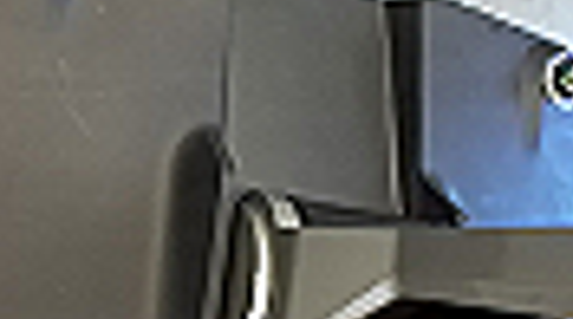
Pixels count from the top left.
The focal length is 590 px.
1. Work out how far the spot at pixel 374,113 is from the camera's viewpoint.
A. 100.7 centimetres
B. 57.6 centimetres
B
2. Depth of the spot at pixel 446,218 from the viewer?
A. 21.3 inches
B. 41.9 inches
A
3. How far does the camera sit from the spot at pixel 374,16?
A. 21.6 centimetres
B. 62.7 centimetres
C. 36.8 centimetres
B
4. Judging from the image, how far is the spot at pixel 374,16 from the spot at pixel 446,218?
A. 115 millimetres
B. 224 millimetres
B
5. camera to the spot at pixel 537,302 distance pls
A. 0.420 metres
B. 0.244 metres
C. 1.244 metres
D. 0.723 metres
B
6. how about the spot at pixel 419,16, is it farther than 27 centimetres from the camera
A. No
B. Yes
B
